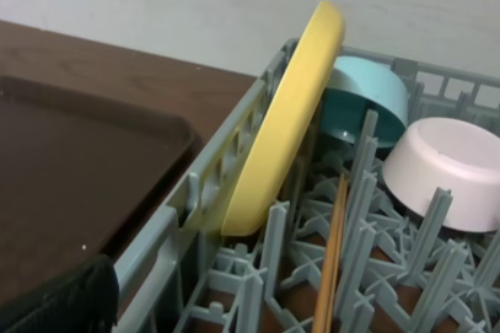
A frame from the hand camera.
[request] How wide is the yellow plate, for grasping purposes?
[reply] 0.024 meters
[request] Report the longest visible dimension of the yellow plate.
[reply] 0.159 meters
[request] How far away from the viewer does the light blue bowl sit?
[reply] 0.354 meters
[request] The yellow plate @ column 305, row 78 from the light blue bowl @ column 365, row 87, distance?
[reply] 0.134 meters
